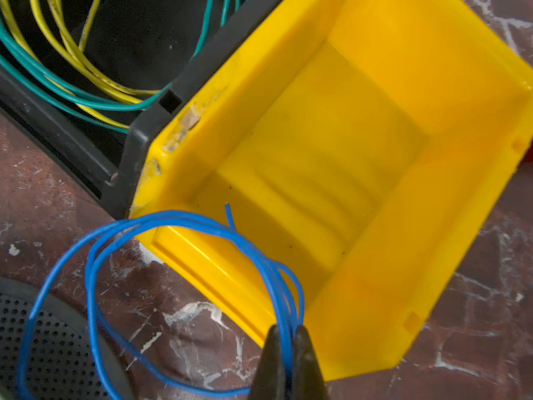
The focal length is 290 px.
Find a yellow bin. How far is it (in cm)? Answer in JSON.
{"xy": [357, 131], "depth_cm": 19.7}
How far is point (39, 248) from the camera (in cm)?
16.7
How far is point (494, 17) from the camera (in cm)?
23.0
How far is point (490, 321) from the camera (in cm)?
20.0
